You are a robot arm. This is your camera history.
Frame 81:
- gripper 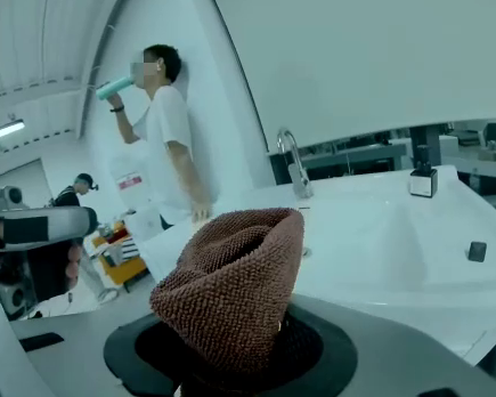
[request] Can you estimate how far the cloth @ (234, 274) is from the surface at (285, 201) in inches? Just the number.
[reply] 23.1
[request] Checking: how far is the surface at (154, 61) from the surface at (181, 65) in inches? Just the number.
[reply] 7.2
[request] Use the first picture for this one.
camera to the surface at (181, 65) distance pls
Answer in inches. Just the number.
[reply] 31.5
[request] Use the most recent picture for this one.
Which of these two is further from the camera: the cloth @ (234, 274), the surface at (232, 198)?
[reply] surface at (232, 198)
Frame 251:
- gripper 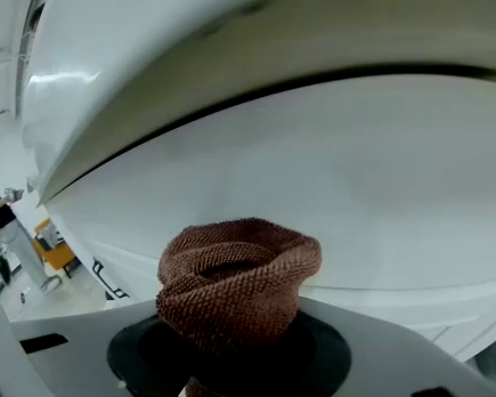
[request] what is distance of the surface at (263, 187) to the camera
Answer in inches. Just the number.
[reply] 2.6
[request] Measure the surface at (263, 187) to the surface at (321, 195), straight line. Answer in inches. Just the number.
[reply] 0.8
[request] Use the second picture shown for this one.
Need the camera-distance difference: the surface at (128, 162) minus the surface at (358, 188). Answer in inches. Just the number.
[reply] 1.3
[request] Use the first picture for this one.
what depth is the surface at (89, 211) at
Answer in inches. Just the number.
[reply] 4.8
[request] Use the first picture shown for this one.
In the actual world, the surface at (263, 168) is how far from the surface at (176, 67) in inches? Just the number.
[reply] 27.7
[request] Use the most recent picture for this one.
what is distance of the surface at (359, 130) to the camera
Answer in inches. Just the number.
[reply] 1.8
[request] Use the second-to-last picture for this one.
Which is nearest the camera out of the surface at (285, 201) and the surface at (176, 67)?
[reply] surface at (285, 201)
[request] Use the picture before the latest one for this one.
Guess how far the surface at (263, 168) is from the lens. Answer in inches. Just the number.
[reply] 35.5
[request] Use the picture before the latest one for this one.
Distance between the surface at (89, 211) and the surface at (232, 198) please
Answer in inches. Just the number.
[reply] 29.0
